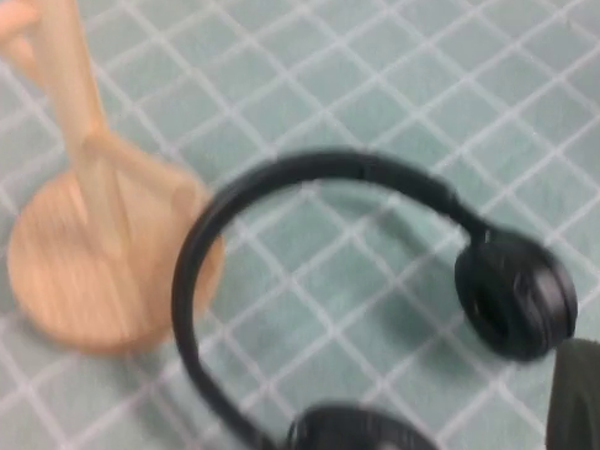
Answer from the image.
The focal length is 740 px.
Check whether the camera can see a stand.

yes

